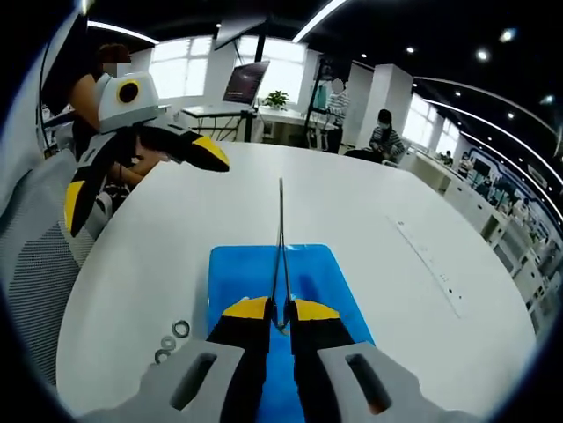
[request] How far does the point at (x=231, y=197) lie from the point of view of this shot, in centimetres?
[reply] approximately 33.7 centimetres
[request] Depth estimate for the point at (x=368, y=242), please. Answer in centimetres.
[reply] approximately 29.7 centimetres
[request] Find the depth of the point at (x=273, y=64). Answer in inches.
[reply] approximately 123.3 inches
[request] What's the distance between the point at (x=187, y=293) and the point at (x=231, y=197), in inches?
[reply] approximately 8.1 inches
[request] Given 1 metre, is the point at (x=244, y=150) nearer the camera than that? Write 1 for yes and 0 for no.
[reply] 1
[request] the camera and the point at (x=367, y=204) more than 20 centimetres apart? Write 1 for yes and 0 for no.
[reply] 1
